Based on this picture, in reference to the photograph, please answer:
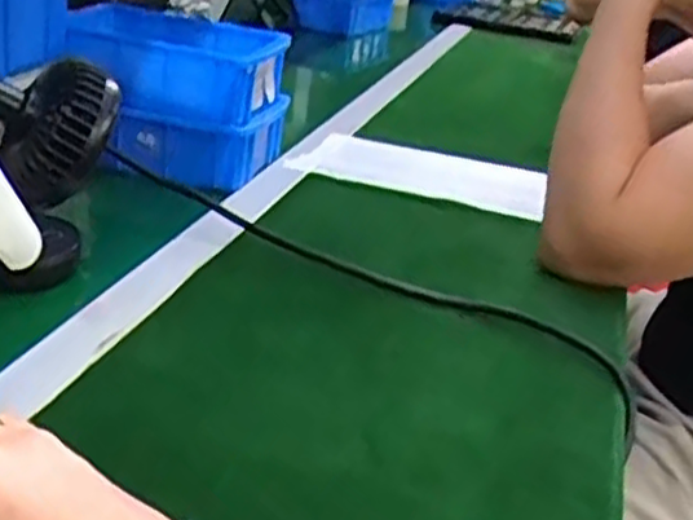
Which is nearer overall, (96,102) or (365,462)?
(365,462)

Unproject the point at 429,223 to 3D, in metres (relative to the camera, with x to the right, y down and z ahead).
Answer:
(0.073, -0.032, 0.786)

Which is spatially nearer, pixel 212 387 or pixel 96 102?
pixel 212 387

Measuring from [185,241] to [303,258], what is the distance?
9.8 centimetres

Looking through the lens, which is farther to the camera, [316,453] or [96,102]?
[96,102]

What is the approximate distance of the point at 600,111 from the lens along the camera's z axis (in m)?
0.72

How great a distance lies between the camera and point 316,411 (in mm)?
506

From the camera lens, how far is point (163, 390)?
0.50 m

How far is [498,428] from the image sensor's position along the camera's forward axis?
522 millimetres

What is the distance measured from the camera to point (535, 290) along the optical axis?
2.235 ft

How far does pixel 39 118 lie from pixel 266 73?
0.999ft

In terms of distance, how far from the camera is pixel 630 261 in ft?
2.95

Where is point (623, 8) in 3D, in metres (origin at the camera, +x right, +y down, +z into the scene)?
(0.185, -0.168, 0.605)

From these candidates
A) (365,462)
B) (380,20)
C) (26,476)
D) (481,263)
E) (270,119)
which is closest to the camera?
(26,476)

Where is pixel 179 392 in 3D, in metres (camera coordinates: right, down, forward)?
(-0.096, 0.076, 0.506)

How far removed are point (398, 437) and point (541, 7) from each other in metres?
1.86

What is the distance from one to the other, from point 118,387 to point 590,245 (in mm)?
578

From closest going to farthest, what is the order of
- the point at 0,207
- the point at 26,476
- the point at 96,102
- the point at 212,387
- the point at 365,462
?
the point at 26,476
the point at 0,207
the point at 365,462
the point at 212,387
the point at 96,102

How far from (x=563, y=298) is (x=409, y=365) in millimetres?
169

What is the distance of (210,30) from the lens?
875mm

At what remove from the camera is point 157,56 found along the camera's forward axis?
0.77 metres

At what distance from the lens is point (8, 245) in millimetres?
358

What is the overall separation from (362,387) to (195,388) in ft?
0.32
